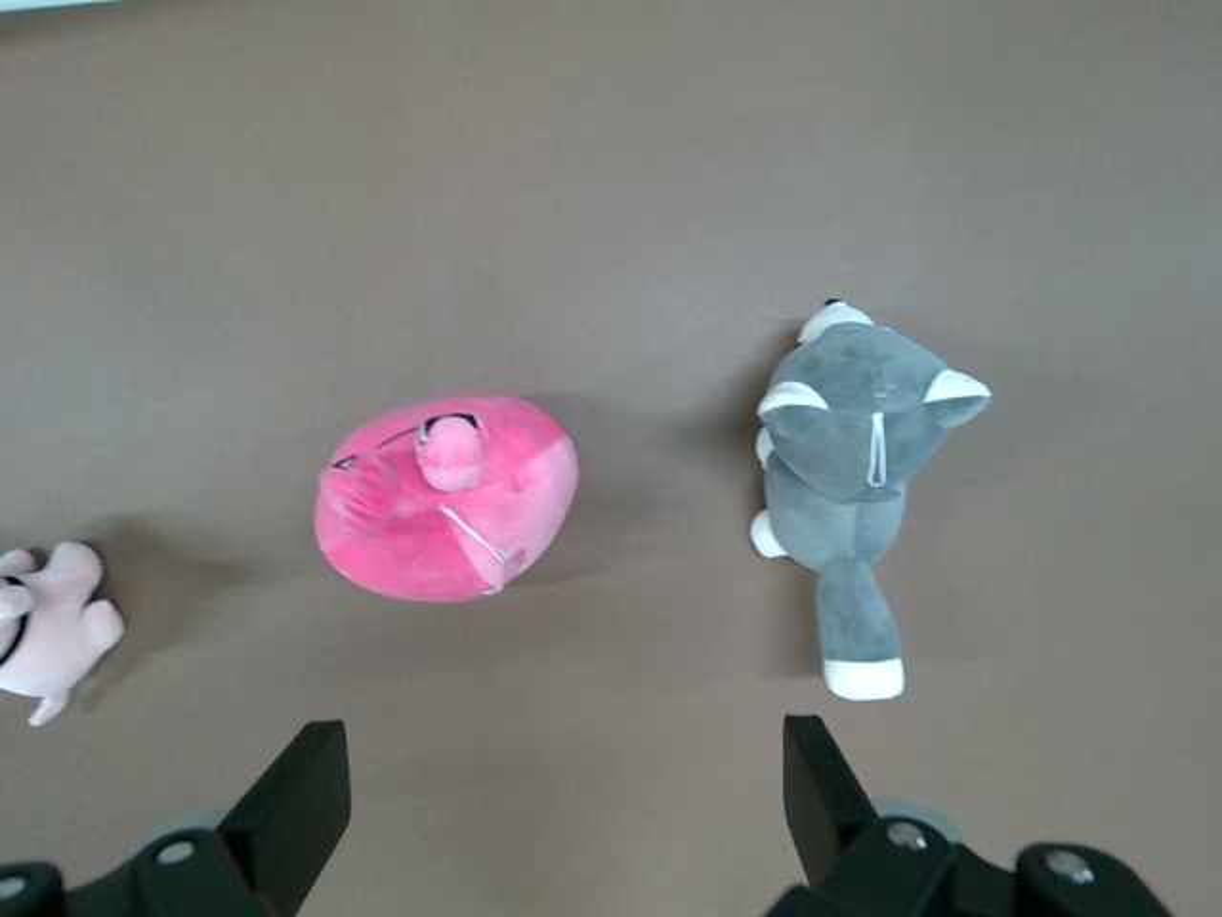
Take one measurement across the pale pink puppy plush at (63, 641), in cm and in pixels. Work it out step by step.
Actual size ≈ 14.1 cm
Edges: (63, 543), (63, 711)
Size in pixels = 711 − 543 = 168 px
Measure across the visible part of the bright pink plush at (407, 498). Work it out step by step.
Actual size ≈ 17.4 cm
Edges: (317, 498), (571, 498)
Size in pixels = 571 − 317 = 254 px
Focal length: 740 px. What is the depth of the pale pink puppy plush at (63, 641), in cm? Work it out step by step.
Depth = focal length × actual size ÷ size in pixels = 740 × 14.1 ÷ 168 = 62.1 cm
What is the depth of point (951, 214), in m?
0.583
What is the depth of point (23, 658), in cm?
55.7
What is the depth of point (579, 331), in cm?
60.0
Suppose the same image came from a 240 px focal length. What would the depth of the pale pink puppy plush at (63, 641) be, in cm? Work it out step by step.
Depth = focal length × actual size ÷ size in pixels = 240 × 14.1 ÷ 168 = 20.1 cm
